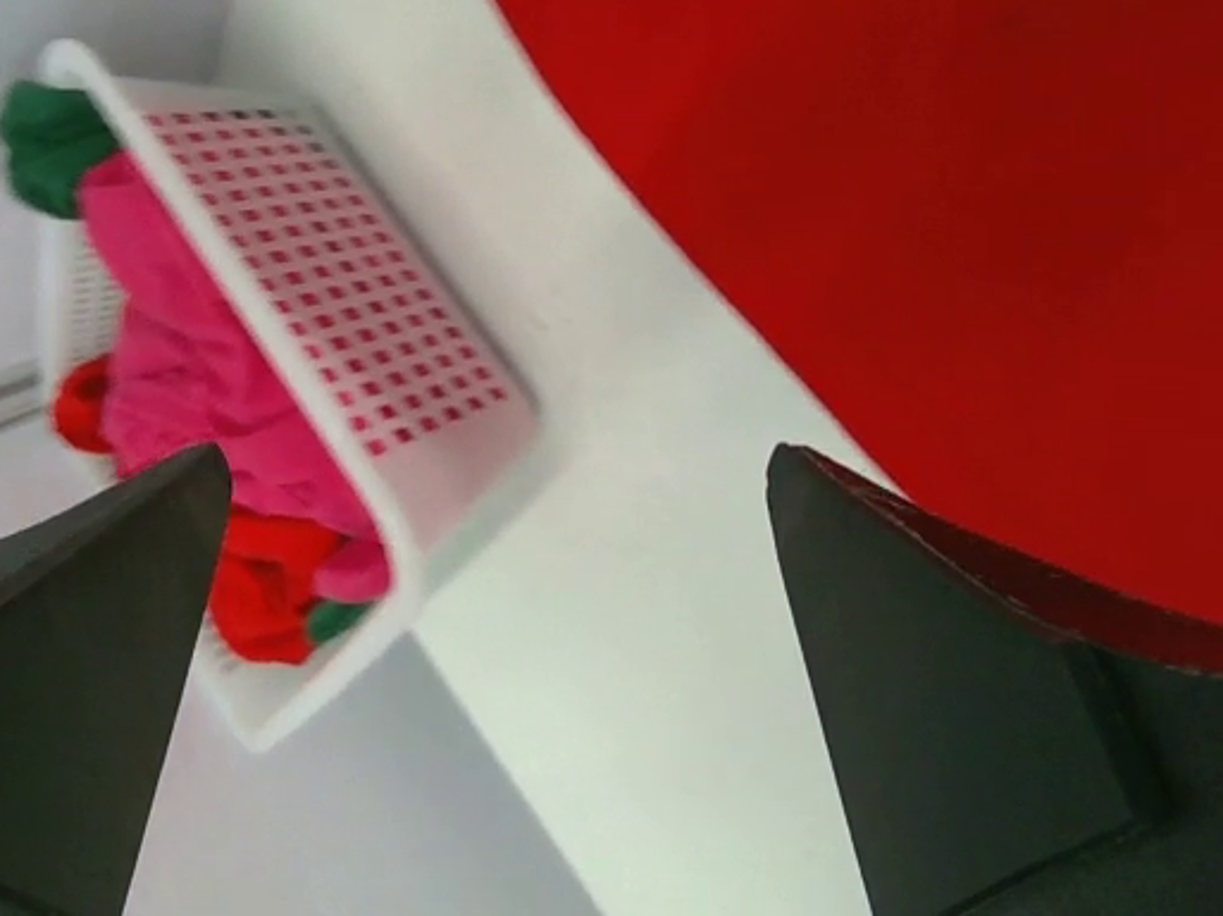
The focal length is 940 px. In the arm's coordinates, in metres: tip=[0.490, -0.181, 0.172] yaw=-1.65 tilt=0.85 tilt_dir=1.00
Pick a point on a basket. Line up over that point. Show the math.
Basket: pixel (377, 344)
Going straight down, the gripper lands at: (923, 212)
Error right in the image ≈ -0.164 m
Error up in the image ≈ -0.080 m
Image right, in the arm's axes = (cos(yaw), sin(yaw)) = (cos(-1.65), sin(-1.65)) = (-0.079, -0.997)
Image up, in the arm's axes = (-sin(yaw), cos(yaw)) = (0.997, -0.079)
Move = error right * image right + error up * image up = -0.164 * (-0.079, -0.997) + (-0.080) * (0.997, -0.079) = (-0.067, 0.170) m
New position = tip + move = (0.490, -0.181) + (-0.067, 0.170) = (0.423, -0.011) m
Length of the move = sqrt((-0.067)^2 + 0.170^2) = 0.183 m
Lined up before moving (within 0.02 m)? 0.183 >= 0.02, so no
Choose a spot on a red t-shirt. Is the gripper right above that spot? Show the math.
Red t-shirt: pixel (926, 103)
Going straight down, the gripper lands at: (923, 212)
Error right in the image ≈ -0.005 m
Error up in the image ≈ 0.028 m
Image right, in the arm's axes = (cos(yaw), sin(yaw)) = (cos(-1.65), sin(-1.65)) = (-0.079, -0.997)
Image up, in the arm's axes = (-sin(yaw), cos(yaw)) = (0.997, -0.079)
Move = error right * image right + error up * image up = -0.005 * (-0.079, -0.997) + 0.028 * (0.997, -0.079) = (0.028, 0.003) m
New position = tip + move = (0.490, -0.181) + (0.028, 0.003) = (0.518, -0.178) m
Length of the move = sqrt(0.028^2 + 0.003^2) = 0.028 m
Lined up (within 0.02 m)? 0.028 >= 0.02, so no
